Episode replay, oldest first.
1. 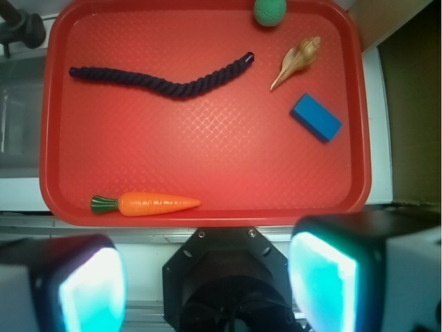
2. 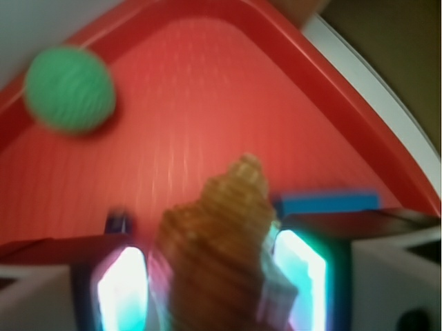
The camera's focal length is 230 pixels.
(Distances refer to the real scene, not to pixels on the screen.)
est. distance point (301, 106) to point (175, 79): 3.2 inches
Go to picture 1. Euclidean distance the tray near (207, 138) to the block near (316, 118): 5.4 inches
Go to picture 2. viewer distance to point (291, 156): 5.5 inches
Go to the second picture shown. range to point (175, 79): 5.3 inches
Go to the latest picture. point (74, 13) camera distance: 4.3 inches
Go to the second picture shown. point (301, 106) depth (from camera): 5.6 inches
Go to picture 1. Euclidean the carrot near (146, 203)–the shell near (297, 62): 9.9 inches
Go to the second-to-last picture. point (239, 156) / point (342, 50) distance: 8.2 inches
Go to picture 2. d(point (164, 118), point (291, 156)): 3.1 inches
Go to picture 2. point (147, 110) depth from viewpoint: 5.2 inches
